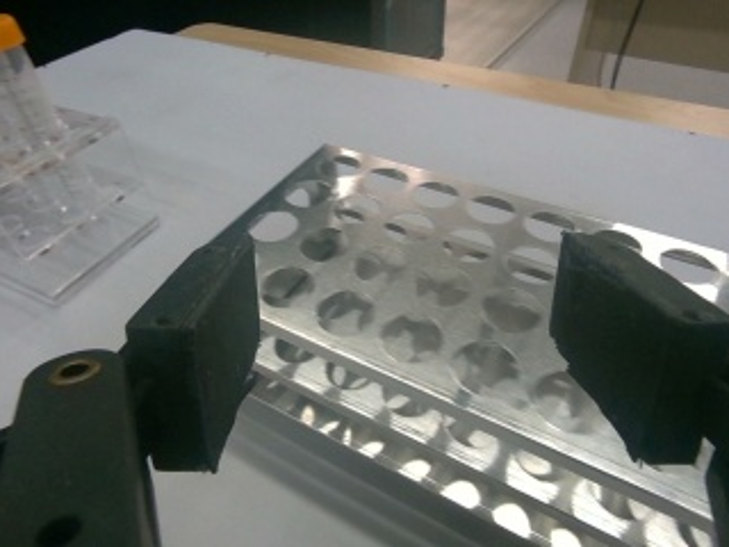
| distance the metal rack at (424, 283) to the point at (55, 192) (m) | 0.24 |
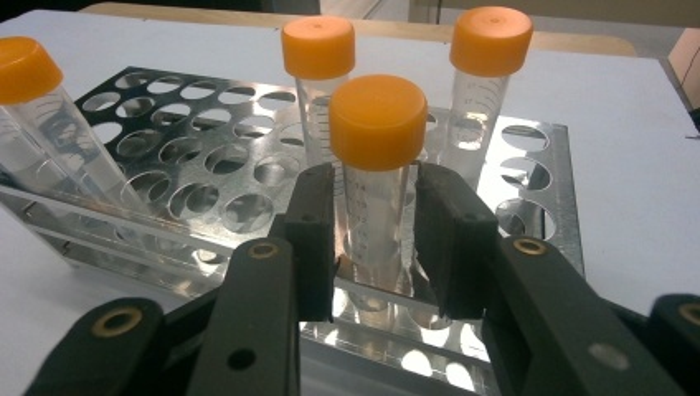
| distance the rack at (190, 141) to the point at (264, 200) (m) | 0.06 |
